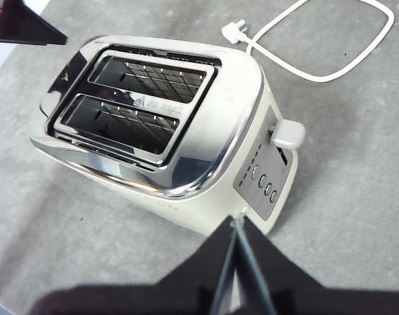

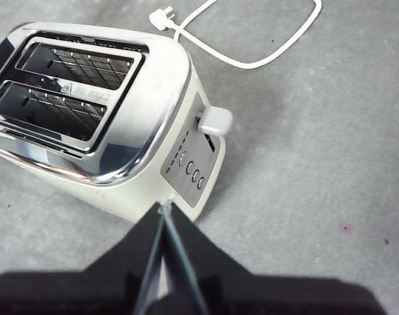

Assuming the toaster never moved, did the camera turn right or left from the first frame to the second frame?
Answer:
Right
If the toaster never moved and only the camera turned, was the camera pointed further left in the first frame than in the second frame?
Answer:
Yes
